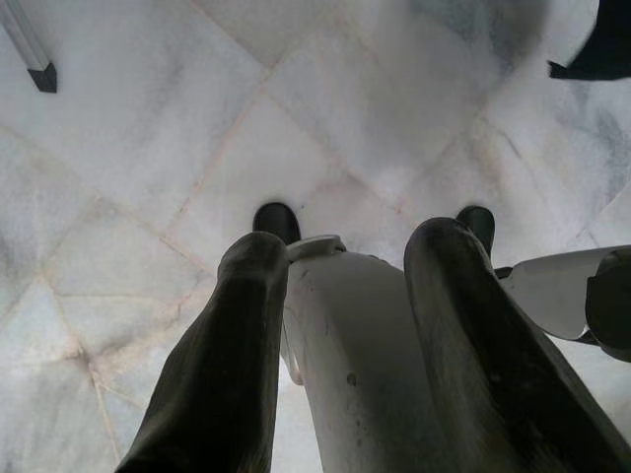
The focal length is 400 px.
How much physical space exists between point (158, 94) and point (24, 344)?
0.417 meters

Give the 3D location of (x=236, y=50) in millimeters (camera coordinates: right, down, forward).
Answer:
(-111, -264, 548)

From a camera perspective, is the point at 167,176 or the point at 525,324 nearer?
the point at 525,324

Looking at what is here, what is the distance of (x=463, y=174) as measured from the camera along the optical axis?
61.9cm

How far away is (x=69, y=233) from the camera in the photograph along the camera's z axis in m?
0.561

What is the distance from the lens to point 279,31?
1.807ft

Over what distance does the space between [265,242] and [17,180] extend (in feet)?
1.989

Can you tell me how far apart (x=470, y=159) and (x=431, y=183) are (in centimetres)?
7.4

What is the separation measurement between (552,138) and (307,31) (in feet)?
1.389

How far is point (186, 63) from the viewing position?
54.3 cm

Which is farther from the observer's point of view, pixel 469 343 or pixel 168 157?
pixel 168 157

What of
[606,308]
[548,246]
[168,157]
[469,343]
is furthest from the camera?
[548,246]

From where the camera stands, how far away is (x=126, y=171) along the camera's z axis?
55.6 cm

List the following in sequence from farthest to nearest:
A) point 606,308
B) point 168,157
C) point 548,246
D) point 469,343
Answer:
point 548,246 → point 168,157 → point 606,308 → point 469,343

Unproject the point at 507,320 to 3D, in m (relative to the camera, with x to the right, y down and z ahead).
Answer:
(0.032, 0.014, 0.066)

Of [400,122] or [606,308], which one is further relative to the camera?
[400,122]

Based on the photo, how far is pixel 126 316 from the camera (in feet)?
1.937

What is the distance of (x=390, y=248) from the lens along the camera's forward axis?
2.044 feet

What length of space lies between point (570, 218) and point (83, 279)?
2.562 ft

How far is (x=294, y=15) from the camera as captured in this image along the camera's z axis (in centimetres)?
55.0

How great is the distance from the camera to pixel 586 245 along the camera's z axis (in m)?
0.674

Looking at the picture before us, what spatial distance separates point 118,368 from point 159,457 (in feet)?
2.087

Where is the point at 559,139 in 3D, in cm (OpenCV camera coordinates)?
(39.6, -16.3, 63.3)
